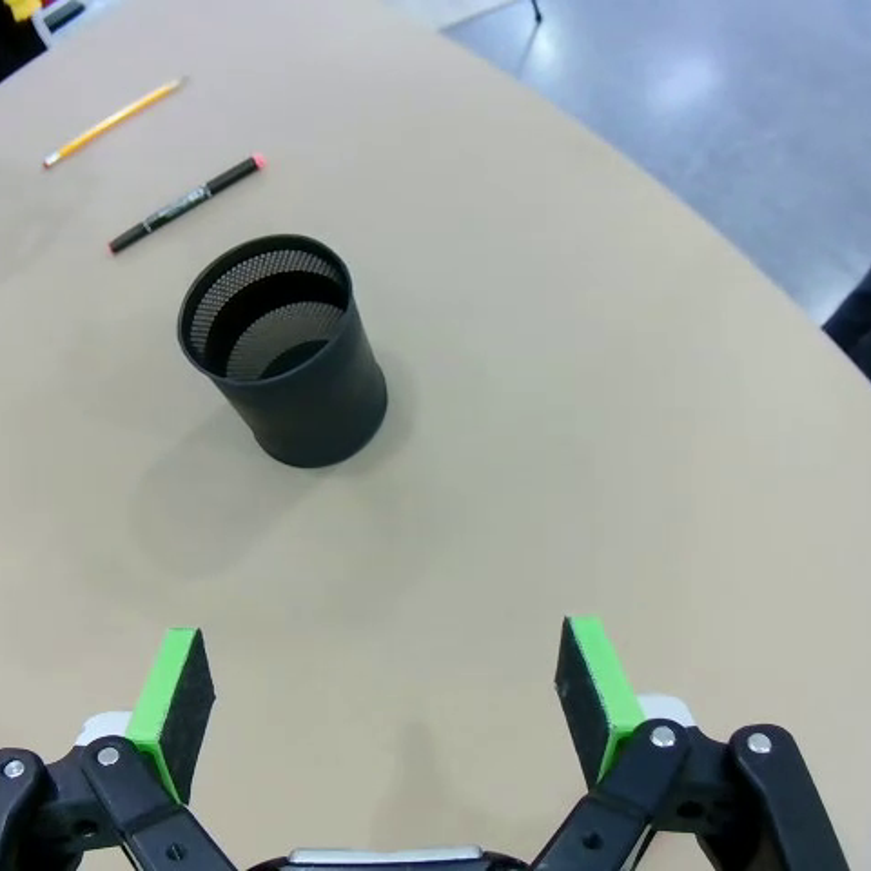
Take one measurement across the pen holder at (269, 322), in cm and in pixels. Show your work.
Real span ~ 12.3 cm
Opposite edges: (222, 258), (371, 438)
Span in the image = sqrt((371 - 222)**2 + (438 - 258)**2) = 234 px
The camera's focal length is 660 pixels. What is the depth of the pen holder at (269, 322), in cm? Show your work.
Depth = focal length * real span / span in the image = 660 * 12.3 / 234 = 34.7 cm
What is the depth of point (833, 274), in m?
1.36
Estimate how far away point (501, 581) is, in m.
0.32
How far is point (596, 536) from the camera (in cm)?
31.8
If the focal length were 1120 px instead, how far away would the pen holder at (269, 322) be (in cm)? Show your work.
Depth = focal length * real span / span in the image = 1120 * 12.3 / 234 = 58.9 cm
